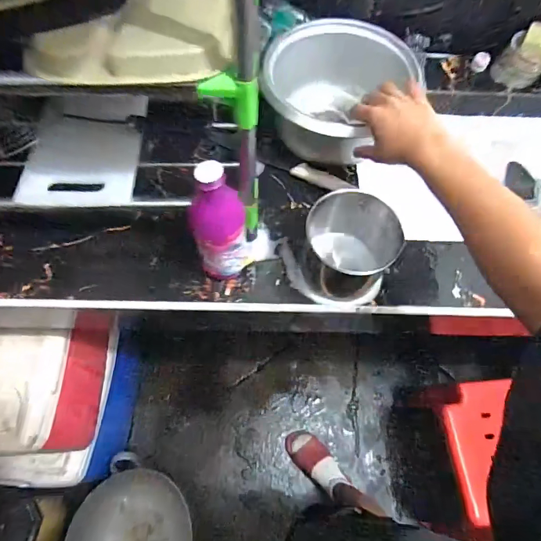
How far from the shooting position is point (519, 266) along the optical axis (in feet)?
1.101

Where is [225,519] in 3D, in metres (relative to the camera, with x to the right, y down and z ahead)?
(-0.145, 0.802, 1.247)

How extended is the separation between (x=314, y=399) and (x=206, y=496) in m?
0.478

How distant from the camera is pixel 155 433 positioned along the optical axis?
1324 mm

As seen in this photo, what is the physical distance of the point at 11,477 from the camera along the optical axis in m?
0.936

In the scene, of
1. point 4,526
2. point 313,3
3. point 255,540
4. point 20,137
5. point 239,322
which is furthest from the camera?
point 239,322

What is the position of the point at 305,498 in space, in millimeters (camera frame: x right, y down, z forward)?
(110, 727, 1230)

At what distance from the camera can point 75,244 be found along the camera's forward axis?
59.9 centimetres

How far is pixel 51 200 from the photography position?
51.4cm

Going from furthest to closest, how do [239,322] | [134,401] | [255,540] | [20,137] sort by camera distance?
[239,322]
[134,401]
[255,540]
[20,137]

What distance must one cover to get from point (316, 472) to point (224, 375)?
0.448m

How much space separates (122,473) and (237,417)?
40.4 cm

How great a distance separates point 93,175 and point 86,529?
106.4 cm

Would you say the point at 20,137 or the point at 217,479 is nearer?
the point at 20,137

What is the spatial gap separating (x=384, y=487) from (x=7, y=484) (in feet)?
3.584

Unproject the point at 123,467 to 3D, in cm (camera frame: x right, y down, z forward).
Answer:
(-43.8, 58.7, 115.1)

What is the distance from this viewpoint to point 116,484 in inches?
45.78

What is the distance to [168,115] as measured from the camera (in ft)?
2.166

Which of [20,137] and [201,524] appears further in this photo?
[201,524]

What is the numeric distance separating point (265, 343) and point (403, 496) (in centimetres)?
67.9

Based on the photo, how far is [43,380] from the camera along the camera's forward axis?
76.4 cm

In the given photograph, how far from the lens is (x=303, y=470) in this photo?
1.274 meters

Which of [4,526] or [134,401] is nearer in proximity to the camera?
[4,526]
